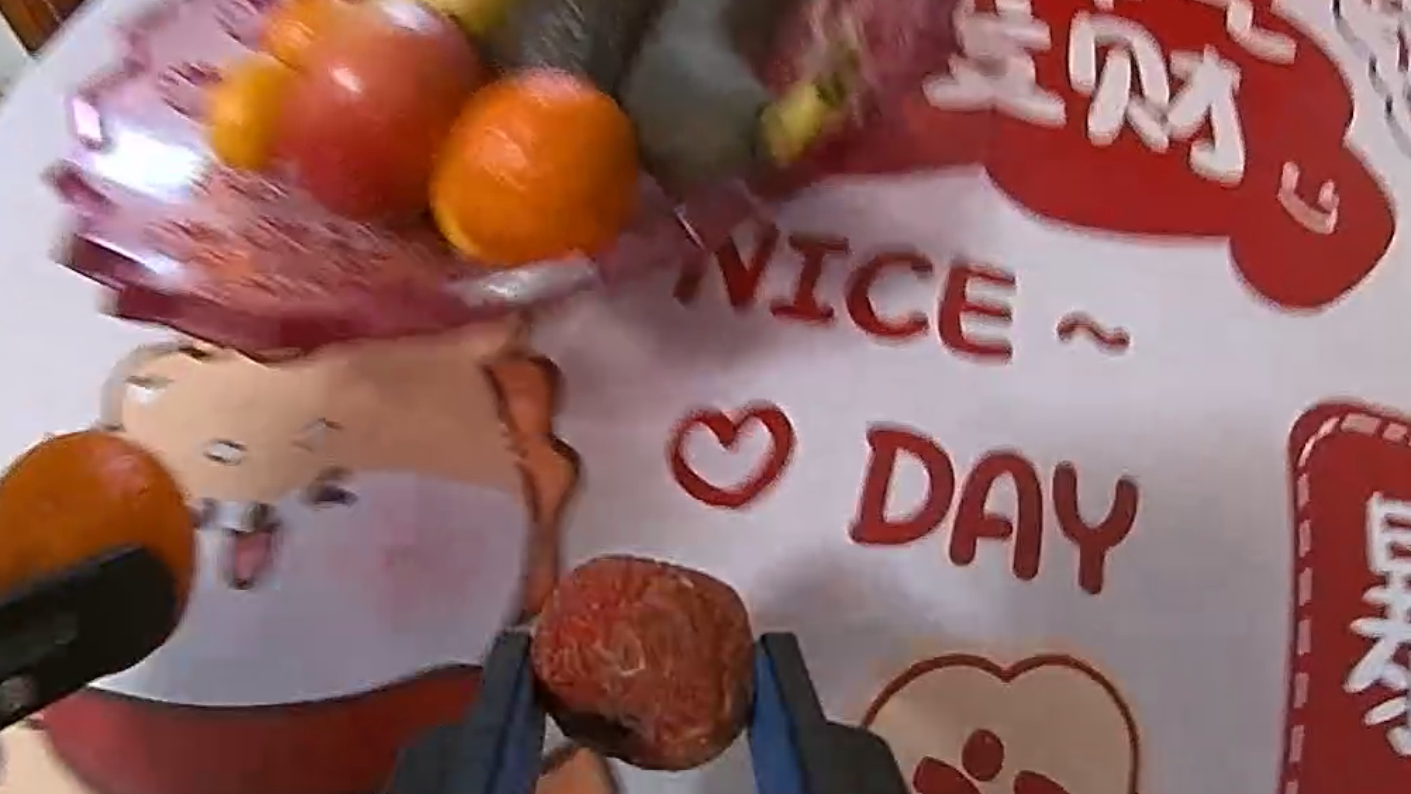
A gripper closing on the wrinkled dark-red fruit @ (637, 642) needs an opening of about 1.1 inches.
